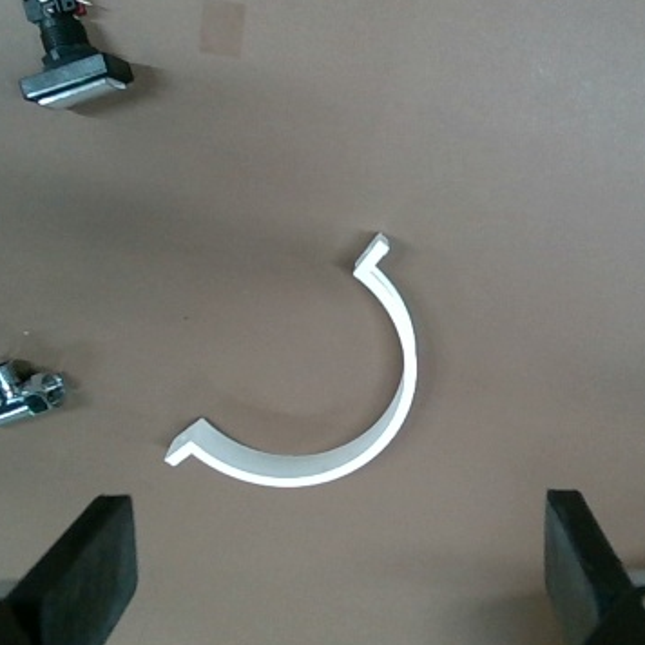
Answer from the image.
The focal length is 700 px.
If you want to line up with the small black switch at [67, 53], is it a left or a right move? left
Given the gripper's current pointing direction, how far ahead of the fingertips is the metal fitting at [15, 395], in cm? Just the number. 26.0
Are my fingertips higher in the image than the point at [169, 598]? yes
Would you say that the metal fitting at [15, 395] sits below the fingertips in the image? no
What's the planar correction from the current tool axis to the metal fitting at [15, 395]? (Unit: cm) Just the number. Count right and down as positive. -21.9, 5.4
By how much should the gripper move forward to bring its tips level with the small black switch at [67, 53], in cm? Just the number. 22.5
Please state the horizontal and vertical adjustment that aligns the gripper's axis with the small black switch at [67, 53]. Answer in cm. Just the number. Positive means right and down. -16.2, -14.5
